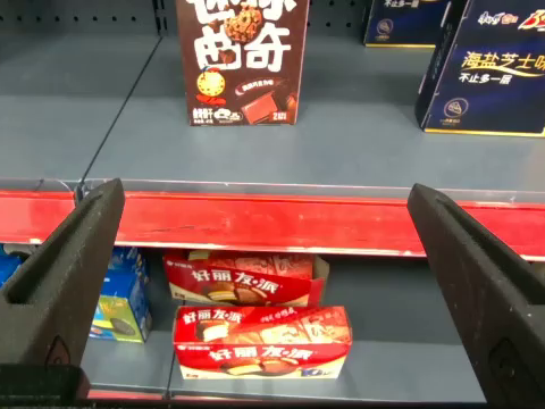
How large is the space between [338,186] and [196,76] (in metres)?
0.140

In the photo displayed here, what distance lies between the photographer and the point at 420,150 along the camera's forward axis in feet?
1.006

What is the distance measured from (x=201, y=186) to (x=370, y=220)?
0.400 feet

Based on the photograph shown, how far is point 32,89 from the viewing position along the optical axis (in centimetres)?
35.2

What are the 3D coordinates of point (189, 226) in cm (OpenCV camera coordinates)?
(-6.1, 1.6, 27.2)

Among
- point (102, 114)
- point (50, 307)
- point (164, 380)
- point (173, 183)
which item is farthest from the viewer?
point (164, 380)

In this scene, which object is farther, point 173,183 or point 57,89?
point 57,89

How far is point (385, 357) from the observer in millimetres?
600

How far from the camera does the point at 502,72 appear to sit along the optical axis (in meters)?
0.293

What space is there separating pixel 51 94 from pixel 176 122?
13.7cm

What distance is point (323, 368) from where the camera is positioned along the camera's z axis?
55.4 cm

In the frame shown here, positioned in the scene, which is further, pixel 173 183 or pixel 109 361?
pixel 109 361

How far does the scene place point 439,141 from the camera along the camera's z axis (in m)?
0.317

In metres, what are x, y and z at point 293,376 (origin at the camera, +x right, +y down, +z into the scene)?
(0.031, 0.259, 0.567)

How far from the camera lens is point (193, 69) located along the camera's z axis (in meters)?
0.288

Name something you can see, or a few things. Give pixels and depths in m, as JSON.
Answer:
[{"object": "brown cookie box", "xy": [243, 59], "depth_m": 0.290}]

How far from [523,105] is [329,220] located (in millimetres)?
184

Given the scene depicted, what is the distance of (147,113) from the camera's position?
12.93 inches
